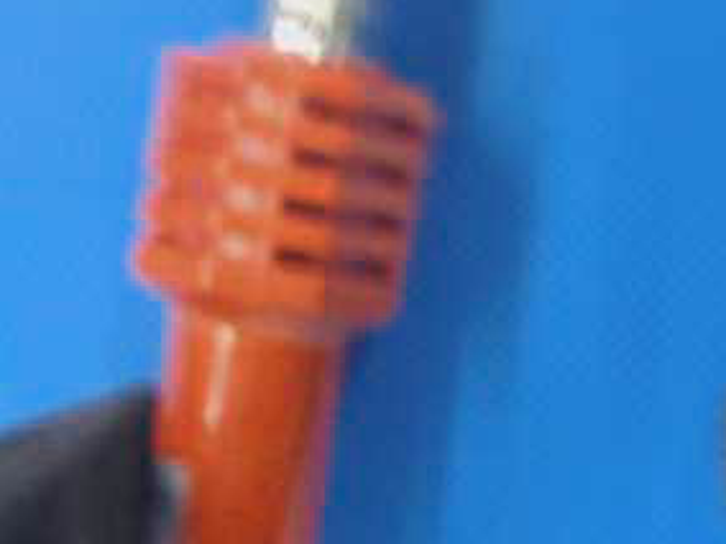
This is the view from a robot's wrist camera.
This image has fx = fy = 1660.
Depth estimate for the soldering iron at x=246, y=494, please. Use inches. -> 6.2 in.
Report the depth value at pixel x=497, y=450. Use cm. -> 15.8 cm.
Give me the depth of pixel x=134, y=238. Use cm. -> 16.0 cm.
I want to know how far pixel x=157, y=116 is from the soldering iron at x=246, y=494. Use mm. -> 37 mm.
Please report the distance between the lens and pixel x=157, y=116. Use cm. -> 16.0 cm.
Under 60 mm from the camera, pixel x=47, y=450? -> No.
